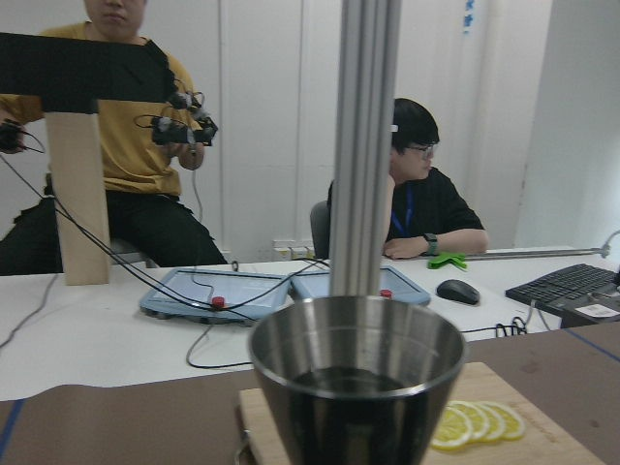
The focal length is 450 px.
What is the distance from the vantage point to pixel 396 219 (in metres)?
1.491

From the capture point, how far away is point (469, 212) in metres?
1.516

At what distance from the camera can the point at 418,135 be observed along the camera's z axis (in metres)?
1.392

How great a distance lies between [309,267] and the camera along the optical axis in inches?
48.05

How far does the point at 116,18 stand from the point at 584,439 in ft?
4.928

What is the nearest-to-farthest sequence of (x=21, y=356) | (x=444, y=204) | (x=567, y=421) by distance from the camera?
(x=567, y=421), (x=21, y=356), (x=444, y=204)

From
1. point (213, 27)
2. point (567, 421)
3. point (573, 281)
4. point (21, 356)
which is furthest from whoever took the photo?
point (213, 27)

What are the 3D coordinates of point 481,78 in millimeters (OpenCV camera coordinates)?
(931, -848, 2444)

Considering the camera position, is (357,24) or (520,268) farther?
(520,268)

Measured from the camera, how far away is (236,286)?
1.033 m

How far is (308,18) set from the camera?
2321 millimetres

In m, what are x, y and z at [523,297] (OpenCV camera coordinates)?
(0.530, 0.156, 1.119)

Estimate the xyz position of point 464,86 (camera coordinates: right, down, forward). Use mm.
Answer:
(841, -811, 2460)

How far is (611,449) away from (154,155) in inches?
55.30

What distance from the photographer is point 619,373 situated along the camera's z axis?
63.2cm

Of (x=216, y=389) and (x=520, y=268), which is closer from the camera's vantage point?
(x=216, y=389)

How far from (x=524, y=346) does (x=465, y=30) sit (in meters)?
2.147

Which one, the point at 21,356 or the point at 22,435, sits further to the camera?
the point at 21,356

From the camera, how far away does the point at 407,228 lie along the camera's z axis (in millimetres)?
1488

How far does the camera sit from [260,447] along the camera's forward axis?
42.8cm

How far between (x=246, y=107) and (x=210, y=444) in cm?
210.2

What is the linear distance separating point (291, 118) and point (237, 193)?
1.635 feet

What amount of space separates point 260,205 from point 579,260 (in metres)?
1.585
